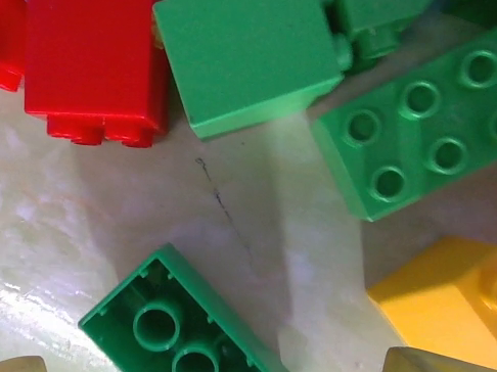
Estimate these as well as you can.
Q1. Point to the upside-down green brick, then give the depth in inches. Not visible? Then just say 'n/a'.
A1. [197, 364], 4.5 inches

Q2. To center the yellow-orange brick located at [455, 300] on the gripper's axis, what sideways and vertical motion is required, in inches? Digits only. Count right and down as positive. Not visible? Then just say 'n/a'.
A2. +2.4, -0.4

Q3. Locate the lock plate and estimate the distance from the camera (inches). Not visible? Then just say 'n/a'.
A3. n/a

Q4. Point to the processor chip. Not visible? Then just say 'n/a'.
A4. n/a

